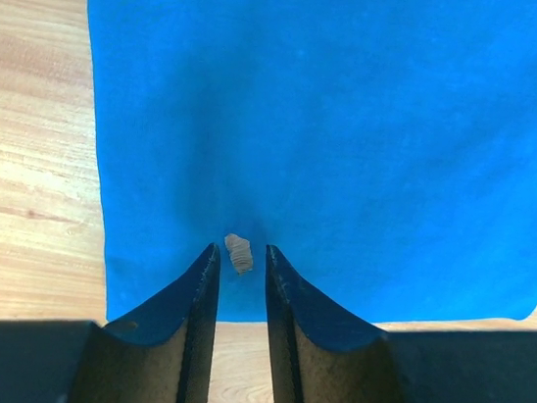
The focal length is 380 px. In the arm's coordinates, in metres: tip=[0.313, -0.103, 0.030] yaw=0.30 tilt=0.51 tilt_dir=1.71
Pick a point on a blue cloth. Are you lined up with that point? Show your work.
Blue cloth: at (350, 118)
Where the gripper would land: (241, 252)
Gap right in the picture ≈ 0.038 m
Gap up in the picture ≈ 0.053 m
Picture right, in the arm's axes = (cos(yaw), sin(yaw)) = (cos(0.30), sin(0.30)) = (0.955, 0.296)
Picture up, in the arm's axes = (-sin(yaw), cos(yaw)) = (-0.296, 0.955)
Move = gap right × picture right + gap up × picture up = 0.038 × (0.955, 0.296) + 0.053 × (-0.296, 0.955) = (0.021, 0.062) m
Goal = tip + move = (0.313, -0.103) + (0.021, 0.062) = (0.334, -0.041) m
Distance to move = √(0.021² + 0.062²) = 0.065 m
Lined up (within 0.02 m)? 0.065 ≥ 0.02, so no
